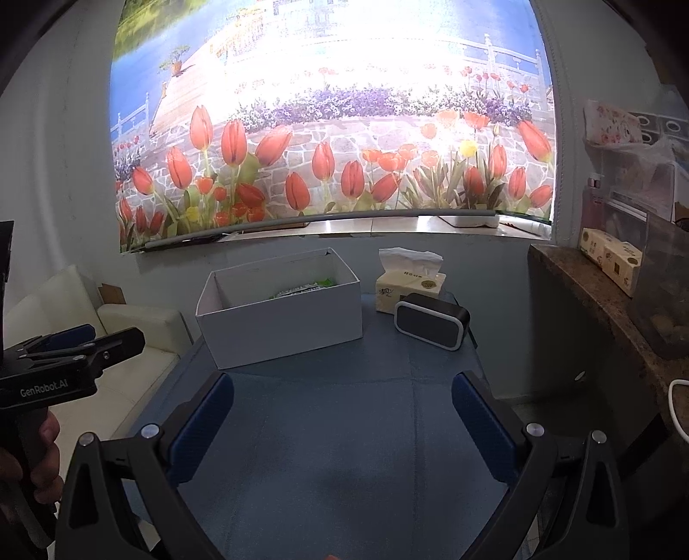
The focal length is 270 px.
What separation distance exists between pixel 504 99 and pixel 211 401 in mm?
813

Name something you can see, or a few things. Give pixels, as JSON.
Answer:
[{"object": "green snacks", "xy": [303, 287]}]

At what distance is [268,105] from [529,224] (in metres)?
0.806

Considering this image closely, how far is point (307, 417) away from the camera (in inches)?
13.78

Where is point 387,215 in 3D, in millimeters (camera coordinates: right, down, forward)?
(121, -213, 650)

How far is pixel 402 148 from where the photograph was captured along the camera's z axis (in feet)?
1.841

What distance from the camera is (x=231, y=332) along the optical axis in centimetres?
41.8

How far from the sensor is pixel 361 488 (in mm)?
249

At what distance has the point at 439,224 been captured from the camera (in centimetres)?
71.8

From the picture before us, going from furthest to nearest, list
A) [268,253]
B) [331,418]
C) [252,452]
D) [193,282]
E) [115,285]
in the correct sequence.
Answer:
[115,285]
[193,282]
[268,253]
[331,418]
[252,452]

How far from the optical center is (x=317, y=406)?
0.367 meters

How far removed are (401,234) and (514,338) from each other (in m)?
0.536

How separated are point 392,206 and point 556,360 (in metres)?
0.877

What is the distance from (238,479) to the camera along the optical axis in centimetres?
25.9

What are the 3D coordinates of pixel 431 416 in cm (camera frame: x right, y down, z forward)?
(12.7, 16.6, 33.0)

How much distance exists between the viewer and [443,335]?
1.438ft

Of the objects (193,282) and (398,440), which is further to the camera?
(193,282)

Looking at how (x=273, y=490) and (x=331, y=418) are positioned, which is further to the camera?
(x=331, y=418)
